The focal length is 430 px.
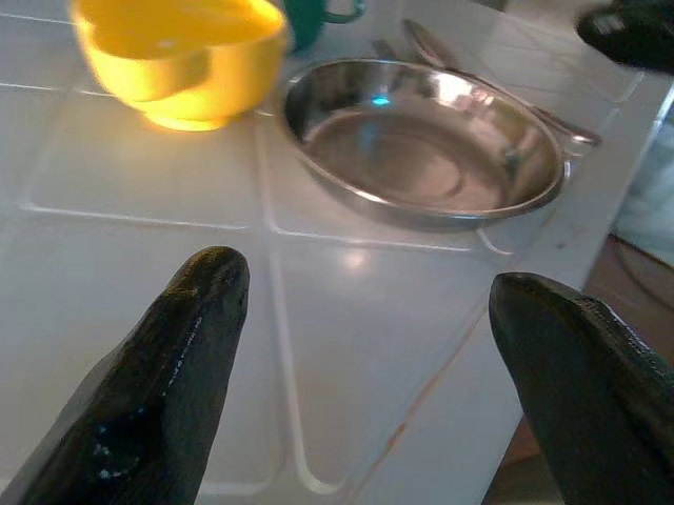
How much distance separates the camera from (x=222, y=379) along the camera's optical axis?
0.08 metres

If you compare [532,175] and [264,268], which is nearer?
[264,268]

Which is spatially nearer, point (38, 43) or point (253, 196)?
point (253, 196)

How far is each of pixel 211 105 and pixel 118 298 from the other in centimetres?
12.3

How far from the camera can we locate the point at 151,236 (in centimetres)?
18.1

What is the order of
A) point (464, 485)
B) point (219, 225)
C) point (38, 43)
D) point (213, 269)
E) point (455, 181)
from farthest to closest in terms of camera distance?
1. point (38, 43)
2. point (455, 181)
3. point (219, 225)
4. point (464, 485)
5. point (213, 269)

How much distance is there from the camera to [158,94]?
0.21 m

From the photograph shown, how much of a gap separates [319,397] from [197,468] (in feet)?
0.24

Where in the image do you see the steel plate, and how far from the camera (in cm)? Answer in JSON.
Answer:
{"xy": [421, 143], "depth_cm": 26.3}

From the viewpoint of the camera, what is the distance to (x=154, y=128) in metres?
0.23

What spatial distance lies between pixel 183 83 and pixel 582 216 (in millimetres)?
223

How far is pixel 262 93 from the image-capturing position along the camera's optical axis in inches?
9.52

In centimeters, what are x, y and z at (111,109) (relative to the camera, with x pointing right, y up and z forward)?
(-13.0, 7.9, 24.2)

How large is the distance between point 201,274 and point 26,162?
0.578ft

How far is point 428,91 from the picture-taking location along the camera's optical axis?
294mm

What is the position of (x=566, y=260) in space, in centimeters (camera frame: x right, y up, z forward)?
(11.1, -0.6, 21.0)

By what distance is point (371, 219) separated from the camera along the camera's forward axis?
8.20 inches

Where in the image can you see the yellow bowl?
(179, 54)

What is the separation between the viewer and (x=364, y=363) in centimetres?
15.3
